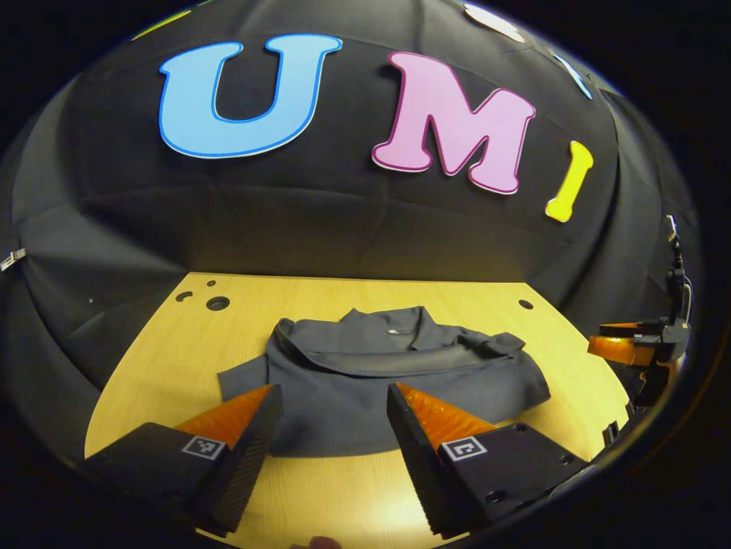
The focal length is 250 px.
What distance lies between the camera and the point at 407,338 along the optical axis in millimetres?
449

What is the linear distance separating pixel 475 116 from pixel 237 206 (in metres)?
0.528

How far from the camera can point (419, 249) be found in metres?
0.564

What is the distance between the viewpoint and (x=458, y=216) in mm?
511

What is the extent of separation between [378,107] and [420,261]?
40.3 centimetres

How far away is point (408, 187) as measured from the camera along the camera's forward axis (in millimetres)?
451

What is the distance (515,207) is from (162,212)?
822 mm

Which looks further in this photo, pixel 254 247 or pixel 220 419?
pixel 254 247

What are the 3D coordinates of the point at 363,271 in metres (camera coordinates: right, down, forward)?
(-0.004, -0.010, 0.600)

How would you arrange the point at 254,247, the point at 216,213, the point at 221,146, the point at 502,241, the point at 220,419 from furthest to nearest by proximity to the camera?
the point at 502,241 → the point at 254,247 → the point at 216,213 → the point at 221,146 → the point at 220,419

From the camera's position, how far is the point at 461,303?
0.580 metres

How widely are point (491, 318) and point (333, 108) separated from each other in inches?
23.94

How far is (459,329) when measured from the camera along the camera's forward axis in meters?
0.467

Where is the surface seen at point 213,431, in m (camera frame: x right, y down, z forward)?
(-0.068, 0.084, 0.074)

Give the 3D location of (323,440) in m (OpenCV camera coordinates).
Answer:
(-0.044, 0.231, 0.232)

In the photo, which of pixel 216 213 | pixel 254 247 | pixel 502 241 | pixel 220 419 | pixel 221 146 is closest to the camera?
pixel 220 419

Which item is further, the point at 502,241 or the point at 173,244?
the point at 502,241

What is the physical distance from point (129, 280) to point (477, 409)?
0.823m

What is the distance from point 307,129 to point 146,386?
1.827ft

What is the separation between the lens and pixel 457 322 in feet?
1.662

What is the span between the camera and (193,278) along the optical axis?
20.60 inches

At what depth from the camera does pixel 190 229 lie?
1.401 ft
